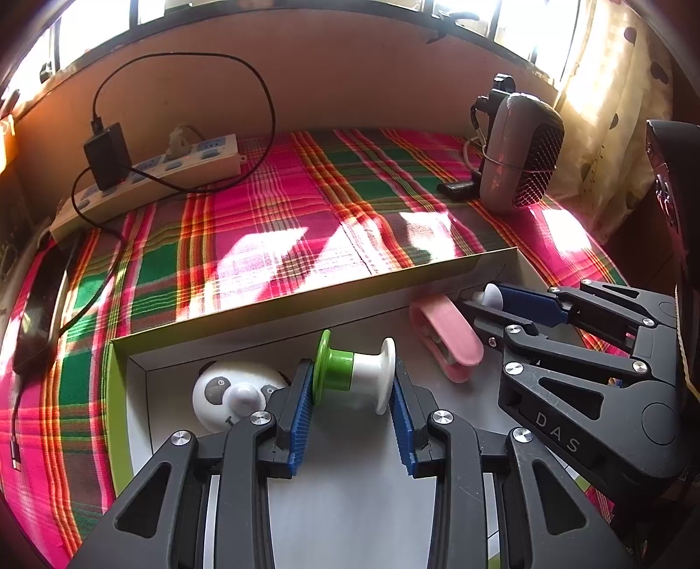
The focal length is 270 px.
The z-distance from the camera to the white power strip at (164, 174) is 20.0 centimetres.
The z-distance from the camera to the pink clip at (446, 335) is 12.2 centimetres.
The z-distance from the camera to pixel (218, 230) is 18.6 centimetres.
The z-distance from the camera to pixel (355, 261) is 17.8 centimetres.
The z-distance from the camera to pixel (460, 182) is 25.7 centimetres.
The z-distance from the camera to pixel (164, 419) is 10.1 centimetres.
